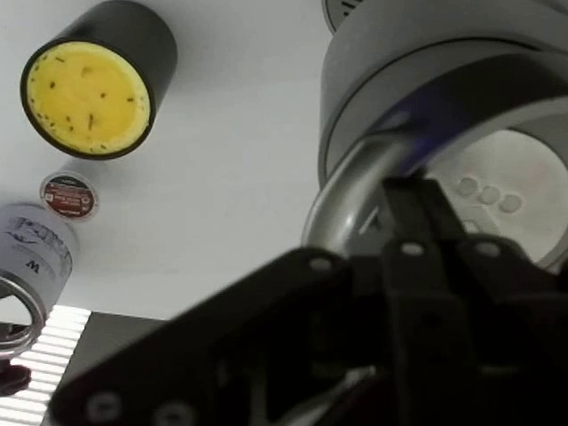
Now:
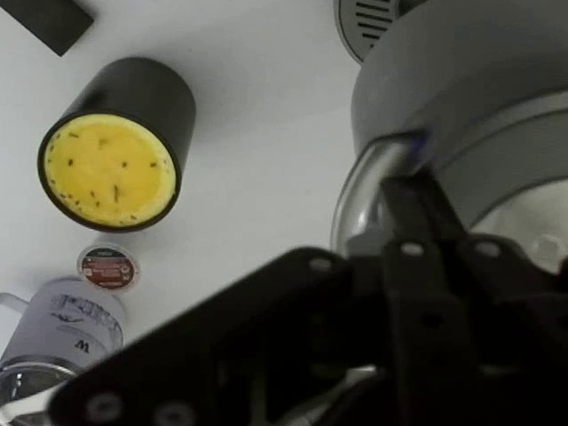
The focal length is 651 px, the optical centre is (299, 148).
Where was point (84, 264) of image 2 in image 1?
[47, 189]
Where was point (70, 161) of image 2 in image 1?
[52, 83]
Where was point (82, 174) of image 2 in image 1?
[62, 98]
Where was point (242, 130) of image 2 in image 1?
[218, 87]
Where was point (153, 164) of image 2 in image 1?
[130, 99]
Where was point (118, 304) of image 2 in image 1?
[72, 235]
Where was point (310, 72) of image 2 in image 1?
[290, 42]
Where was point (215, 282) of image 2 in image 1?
[168, 229]
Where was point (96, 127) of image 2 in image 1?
[82, 55]
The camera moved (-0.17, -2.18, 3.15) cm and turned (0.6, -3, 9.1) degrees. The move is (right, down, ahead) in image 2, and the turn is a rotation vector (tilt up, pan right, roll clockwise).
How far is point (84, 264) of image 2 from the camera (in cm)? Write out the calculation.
In image 1: (47, 189)
Lens distortion: small
With the camera's turn undone = (47, 189) rotated by (-0.6, 3, -9.1) degrees = (95, 231)
Disparity in y = 231 - 264 = -33 px
Pixels from centre = 231 - 148 = 83 px
Depth = (focal length · move down - pixels from centre · move ahead) / disparity = (651 · (-2.18) - 83 · 3.15) / (-33) = (-1419.18 - 261.45) / (-33) = -1680.63 / (-33) = 50.9 cm
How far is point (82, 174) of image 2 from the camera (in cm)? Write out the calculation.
In image 1: (62, 98)
Lens distortion: small
With the camera's turn undone = (62, 98) rotated by (-0.6, 3, -9.1) degrees = (96, 140)
Disparity in y = 140 - 174 = -34 px
Pixels from centre = 140 - 148 = -8 px
Depth = (focal length · move down - pixels from centre · move ahead) / disparity = (651 · (-2.18) - (-8) · 3.15) / (-34) = (-1419.18 - (-25.2)) / (-34) = -1393.98 / (-34) = 41.0 cm
